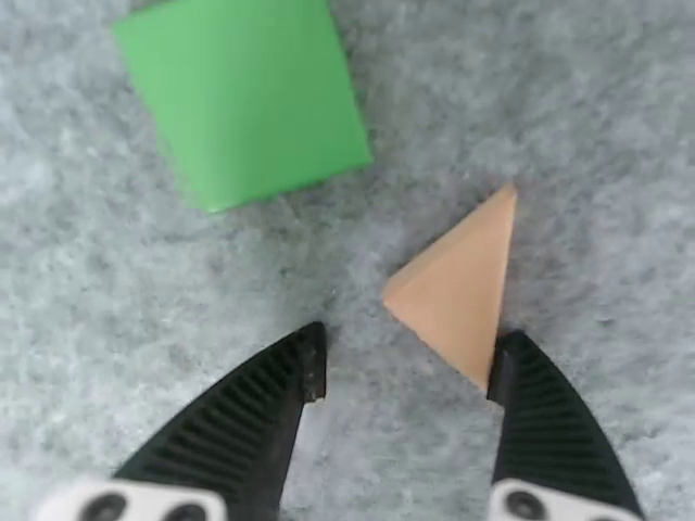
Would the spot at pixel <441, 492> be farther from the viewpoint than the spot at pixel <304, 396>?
yes
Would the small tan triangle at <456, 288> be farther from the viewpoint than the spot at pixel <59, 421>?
no
